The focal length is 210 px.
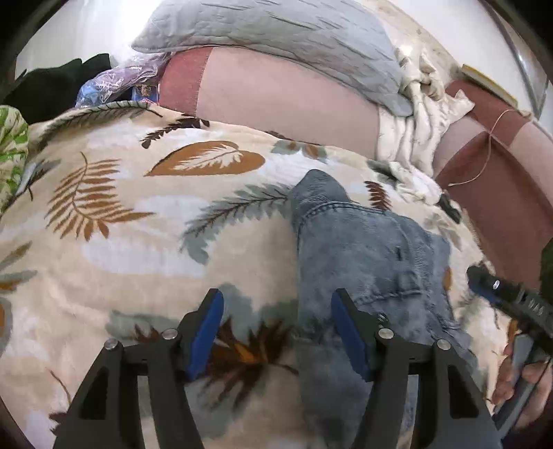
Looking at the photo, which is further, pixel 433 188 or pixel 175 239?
pixel 433 188

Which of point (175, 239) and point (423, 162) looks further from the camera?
point (423, 162)

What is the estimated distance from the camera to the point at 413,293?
0.13 metres

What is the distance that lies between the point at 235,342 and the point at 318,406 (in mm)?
76

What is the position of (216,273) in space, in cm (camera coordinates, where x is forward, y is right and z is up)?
(17.5, -5.1, -3.0)

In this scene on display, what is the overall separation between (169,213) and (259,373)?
6.77 inches

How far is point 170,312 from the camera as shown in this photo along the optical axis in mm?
140

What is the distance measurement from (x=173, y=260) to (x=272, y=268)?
9.0cm

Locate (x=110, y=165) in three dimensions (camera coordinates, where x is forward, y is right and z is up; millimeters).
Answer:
(214, -227, 101)

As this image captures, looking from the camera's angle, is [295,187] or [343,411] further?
[295,187]

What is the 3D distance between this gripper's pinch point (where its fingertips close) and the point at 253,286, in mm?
53

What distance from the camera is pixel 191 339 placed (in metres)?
0.07

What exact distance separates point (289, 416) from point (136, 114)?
1.537 ft

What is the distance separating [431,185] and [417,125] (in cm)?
16.3

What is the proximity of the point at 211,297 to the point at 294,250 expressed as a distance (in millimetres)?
129

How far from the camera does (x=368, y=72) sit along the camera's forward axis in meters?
0.32

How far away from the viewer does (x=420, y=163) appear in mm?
442

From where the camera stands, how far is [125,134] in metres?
0.26

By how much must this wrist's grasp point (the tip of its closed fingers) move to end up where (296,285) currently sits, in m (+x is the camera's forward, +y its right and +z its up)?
(0.062, 0.019, -0.009)

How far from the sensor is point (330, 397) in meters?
0.10

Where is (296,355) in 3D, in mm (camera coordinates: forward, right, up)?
(131, 15, -81)

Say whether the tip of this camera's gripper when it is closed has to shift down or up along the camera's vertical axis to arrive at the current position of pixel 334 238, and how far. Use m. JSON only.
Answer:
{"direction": "up", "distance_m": 0.035}

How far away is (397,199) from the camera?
0.40m

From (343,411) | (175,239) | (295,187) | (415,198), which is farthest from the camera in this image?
(415,198)

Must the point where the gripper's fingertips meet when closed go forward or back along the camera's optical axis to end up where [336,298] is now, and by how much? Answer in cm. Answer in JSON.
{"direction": "back", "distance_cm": 2.6}

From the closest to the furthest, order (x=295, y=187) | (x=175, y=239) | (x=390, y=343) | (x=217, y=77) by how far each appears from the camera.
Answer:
1. (x=390, y=343)
2. (x=175, y=239)
3. (x=295, y=187)
4. (x=217, y=77)

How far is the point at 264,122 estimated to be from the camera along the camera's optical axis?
0.38m
